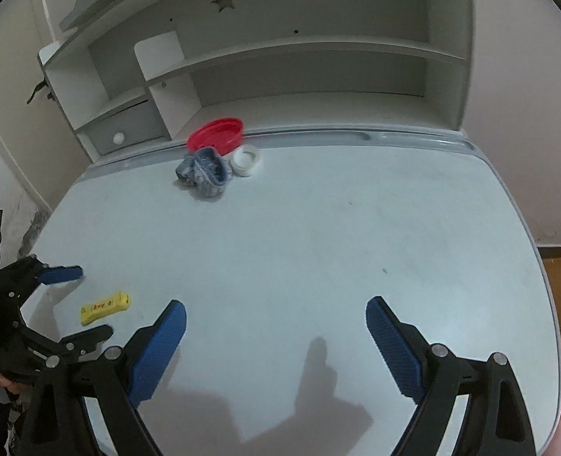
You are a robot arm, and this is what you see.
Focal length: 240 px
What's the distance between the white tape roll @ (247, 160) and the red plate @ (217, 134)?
I'd say 8.4 cm.
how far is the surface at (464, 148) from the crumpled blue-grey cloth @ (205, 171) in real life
Around 37.3 cm, point to point.
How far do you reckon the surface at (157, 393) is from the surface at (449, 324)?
The distance is about 25.3 cm.
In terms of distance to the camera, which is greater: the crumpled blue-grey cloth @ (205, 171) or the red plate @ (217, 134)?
The red plate, by depth.
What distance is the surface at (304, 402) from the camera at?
It's about 13.9 cm away.
